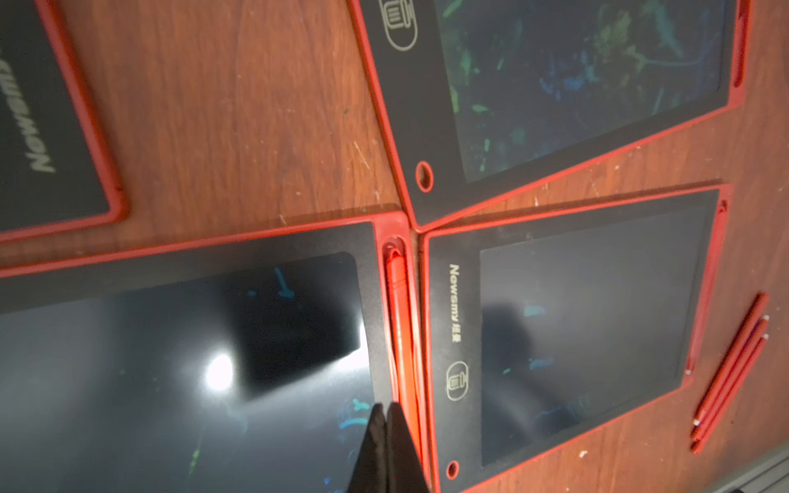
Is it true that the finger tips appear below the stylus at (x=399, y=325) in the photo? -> Yes.
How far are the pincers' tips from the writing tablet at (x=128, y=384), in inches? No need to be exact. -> About 3 in straight-line.
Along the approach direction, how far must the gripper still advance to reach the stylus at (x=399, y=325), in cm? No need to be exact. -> 3 cm along the approach axis.
